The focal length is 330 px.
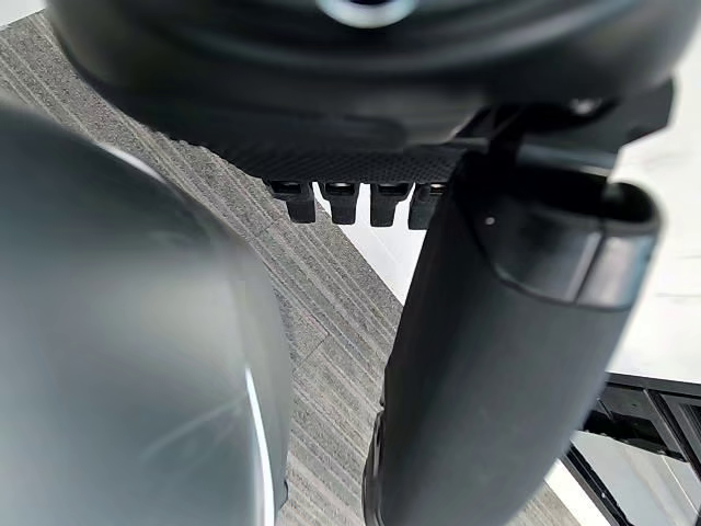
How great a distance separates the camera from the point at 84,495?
7.5cm

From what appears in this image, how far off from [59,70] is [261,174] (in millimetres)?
660

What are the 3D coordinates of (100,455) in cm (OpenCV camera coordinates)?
(-6.8, 4.4, 8.2)

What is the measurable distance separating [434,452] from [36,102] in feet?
2.335

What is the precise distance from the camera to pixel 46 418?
74 mm

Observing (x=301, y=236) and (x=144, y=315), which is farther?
(x=301, y=236)

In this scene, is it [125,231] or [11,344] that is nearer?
[11,344]

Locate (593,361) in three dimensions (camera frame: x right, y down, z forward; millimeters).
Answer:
(32, 11, 46)

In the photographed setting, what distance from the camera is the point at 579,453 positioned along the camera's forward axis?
0.576 m

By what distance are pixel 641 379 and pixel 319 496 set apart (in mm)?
518

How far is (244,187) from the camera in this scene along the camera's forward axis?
1.872ft

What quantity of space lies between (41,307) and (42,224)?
0.103ft

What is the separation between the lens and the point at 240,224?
56.2 cm

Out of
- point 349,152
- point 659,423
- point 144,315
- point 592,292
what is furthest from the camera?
point 659,423

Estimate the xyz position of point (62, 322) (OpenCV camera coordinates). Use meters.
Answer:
(-0.082, 0.011, 0.087)

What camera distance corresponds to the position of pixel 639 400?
0.393 meters

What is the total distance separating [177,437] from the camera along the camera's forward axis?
0.114 metres

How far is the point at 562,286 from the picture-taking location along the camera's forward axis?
0.133 feet

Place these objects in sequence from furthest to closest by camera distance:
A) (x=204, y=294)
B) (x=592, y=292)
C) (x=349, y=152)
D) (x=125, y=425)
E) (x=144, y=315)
(x=204, y=294), (x=144, y=315), (x=125, y=425), (x=349, y=152), (x=592, y=292)

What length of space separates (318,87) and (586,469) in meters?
0.789

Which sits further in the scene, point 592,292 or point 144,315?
point 144,315

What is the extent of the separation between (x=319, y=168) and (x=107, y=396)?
8.5 cm

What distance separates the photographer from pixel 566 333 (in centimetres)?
4.4
